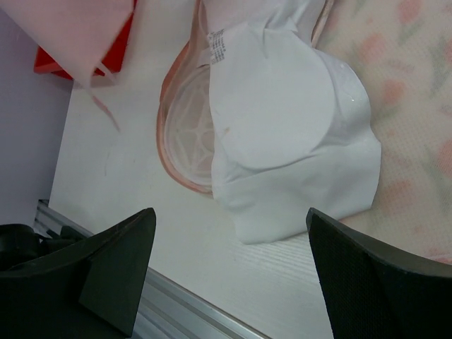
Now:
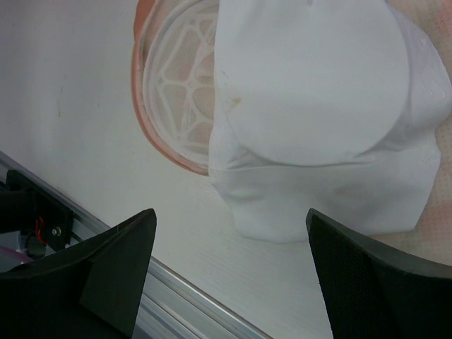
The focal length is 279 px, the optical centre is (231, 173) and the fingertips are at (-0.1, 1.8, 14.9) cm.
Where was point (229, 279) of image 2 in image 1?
[235, 288]
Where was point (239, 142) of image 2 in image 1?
[230, 159]
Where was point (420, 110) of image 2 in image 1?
[347, 110]
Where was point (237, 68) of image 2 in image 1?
[225, 107]
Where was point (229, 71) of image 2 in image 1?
[220, 110]
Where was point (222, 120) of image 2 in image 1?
[218, 147]
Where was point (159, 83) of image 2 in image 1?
[176, 132]
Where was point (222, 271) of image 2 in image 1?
[229, 282]
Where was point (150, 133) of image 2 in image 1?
[169, 168]
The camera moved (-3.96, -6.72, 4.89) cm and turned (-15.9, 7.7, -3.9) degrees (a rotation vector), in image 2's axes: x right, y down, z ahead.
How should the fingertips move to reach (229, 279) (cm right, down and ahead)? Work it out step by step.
In image 1: (235, 288)
Lens distortion: small
Corrected for the turn = (235, 288) rotated by (15.9, -7.7, 3.9) degrees = (193, 204)
Parallax in y = 204 - 279 = -75 px
Pixels from centre = 204 - 173 = 31 px
Depth = (focal length * move down - pixels from centre * move ahead) / parallax = (279 * (-6.72) - 31 * 4.89) / (-75) = (-1874.88 - 151.59) / (-75) = -2026.47 / (-75) = 27.0 cm
Right of the camera = (x - centre x) * depth / focal length = (229 - 231) * 27.0 / 279 = -0.2 cm
Down from the camera = (y - centre y) * depth / focal length = (279 - 173) * 27.0 / 279 = 10.3 cm
Offset = (right, down, depth) - fingertips = (-0.2, 10.3, 27.0) - (-0.1, 1.8, 14.9) = (-0.1, 8.5, 12.1) cm
Between the fingers? no
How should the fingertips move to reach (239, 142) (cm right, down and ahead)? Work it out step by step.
In image 1: (230, 159)
Lens distortion: small
Corrected for the turn = (230, 159) rotated by (15.9, -7.7, 3.9) degrees = (195, 76)
Parallax in y = 76 - 142 = -66 px
Pixels from centre = 76 - 173 = -97 px
Depth = (focal length * move down - pixels from centre * move ahead) / parallax = (279 * (-6.72) - (-97) * 4.89) / (-66) = (-1874.88 - (-474.33)) / (-66) = -1400.55 / (-66) = 21.2 cm
Right of the camera = (x - centre x) * depth / focal length = (239 - 231) * 21.2 / 279 = 0.6 cm
Down from the camera = (y - centre y) * depth / focal length = (142 - 173) * 21.2 / 279 = -2.4 cm
Offset = (right, down, depth) - fingertips = (0.6, -2.4, 21.2) - (-0.1, 1.8, 14.9) = (0.7, -4.2, 6.3) cm
Between the fingers? no
